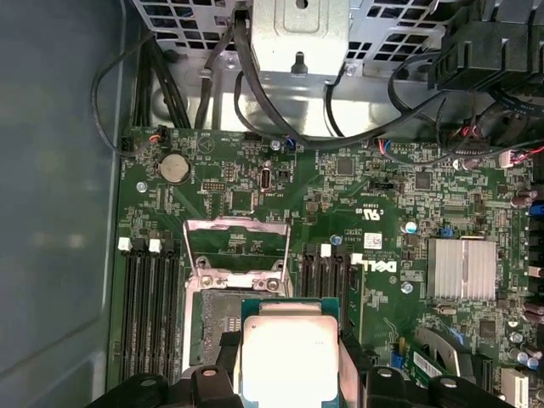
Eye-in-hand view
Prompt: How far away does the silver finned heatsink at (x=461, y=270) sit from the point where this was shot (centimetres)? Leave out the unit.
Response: 23.3

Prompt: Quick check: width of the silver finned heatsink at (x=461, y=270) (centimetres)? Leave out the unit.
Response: 4.6

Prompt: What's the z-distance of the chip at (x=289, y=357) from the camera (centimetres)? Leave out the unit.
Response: 14.8

